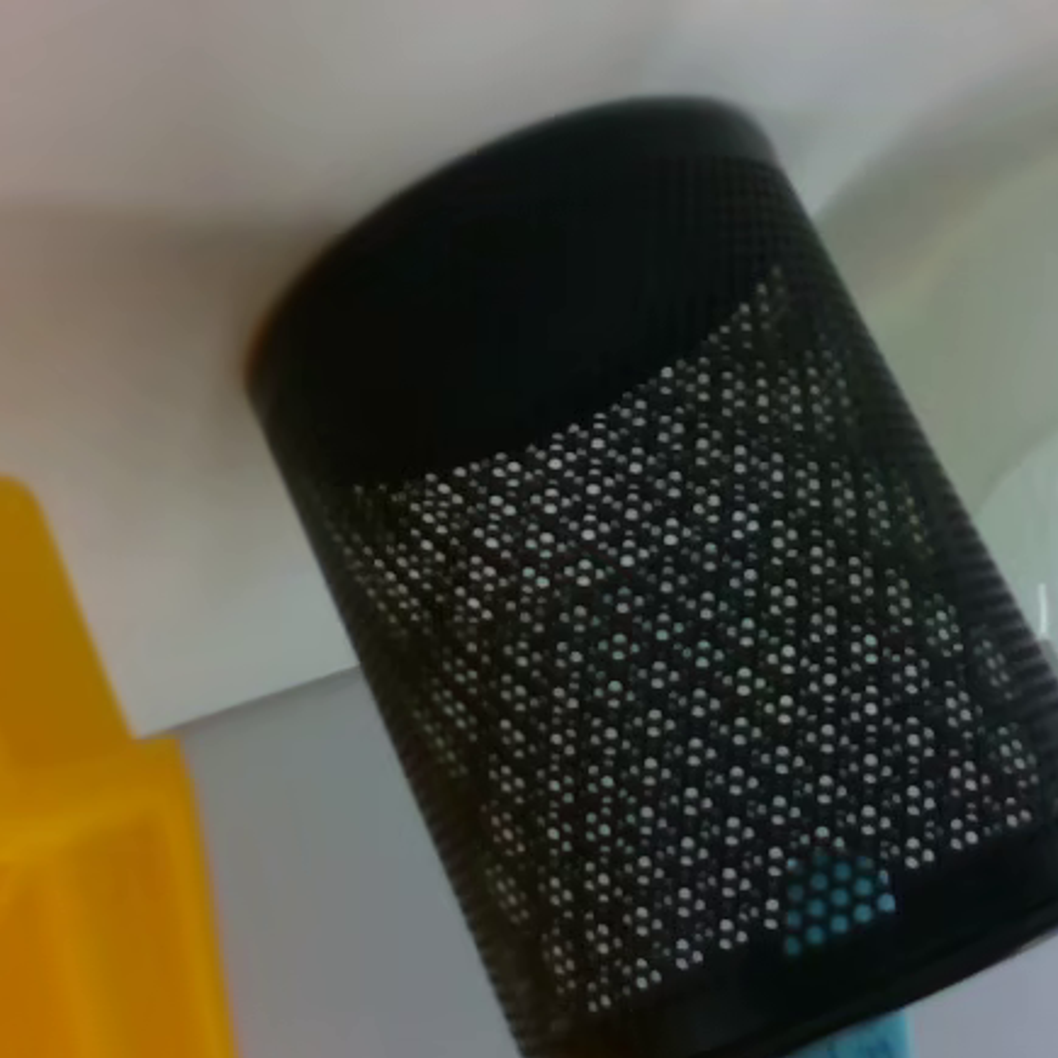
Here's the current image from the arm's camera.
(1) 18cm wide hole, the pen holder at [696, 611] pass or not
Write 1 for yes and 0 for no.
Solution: 1
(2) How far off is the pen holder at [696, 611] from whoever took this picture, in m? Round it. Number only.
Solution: 0.16
